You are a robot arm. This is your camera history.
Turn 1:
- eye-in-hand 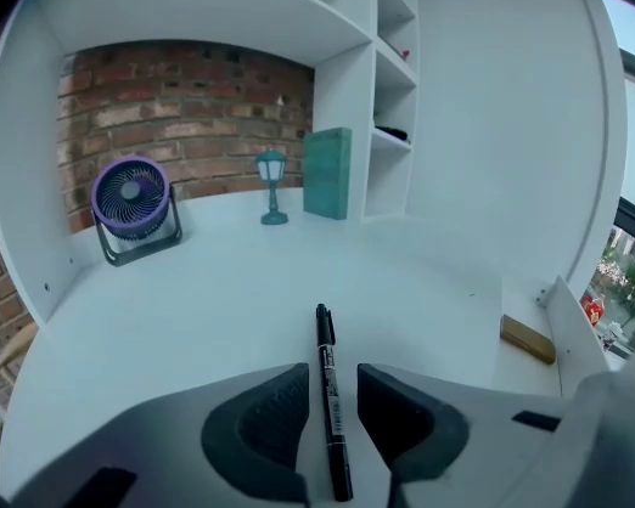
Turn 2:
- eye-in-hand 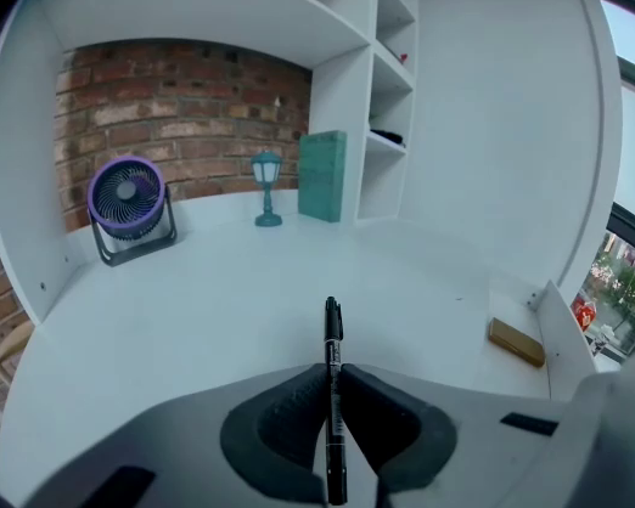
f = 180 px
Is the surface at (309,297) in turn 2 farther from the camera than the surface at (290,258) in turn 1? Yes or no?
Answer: No
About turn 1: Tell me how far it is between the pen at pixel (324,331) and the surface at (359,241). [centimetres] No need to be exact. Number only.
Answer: 26
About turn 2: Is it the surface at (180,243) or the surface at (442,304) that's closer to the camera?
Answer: surface at (442,304)
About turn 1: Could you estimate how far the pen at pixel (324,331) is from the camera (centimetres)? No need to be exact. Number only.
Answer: 14
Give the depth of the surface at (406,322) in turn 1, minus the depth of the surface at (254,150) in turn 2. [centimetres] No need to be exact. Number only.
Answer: -40
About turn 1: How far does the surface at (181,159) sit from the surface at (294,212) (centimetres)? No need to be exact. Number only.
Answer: 37
